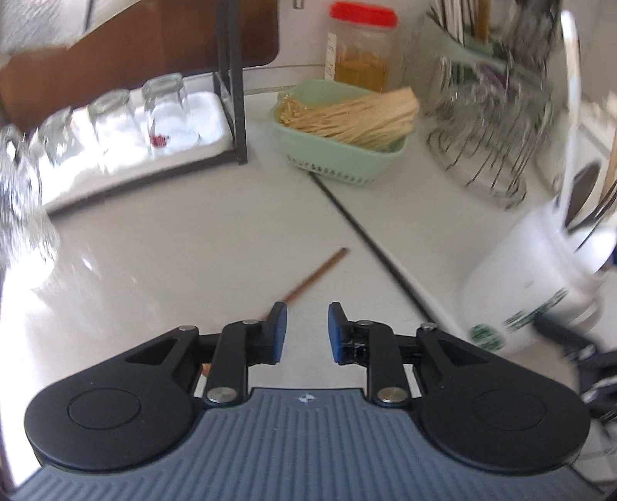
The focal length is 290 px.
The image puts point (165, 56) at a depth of 24 centimeters.
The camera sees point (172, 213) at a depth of 26 centimeters.
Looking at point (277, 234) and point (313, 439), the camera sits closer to point (313, 439).
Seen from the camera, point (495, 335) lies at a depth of 18 centimeters.
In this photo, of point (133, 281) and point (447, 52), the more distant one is point (447, 52).
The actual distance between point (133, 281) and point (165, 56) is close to 24 centimeters.
